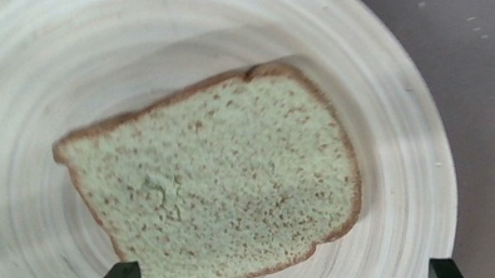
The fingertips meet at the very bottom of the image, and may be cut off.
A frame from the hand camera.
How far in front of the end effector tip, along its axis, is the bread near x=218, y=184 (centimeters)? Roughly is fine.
Approximately 9 cm.
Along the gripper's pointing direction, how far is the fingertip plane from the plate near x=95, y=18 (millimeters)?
Approximately 89 mm.
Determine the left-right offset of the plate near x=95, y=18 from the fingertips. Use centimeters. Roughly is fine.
Left: 10 cm.
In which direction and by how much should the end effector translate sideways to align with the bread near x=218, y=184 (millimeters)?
Left: 40 mm.
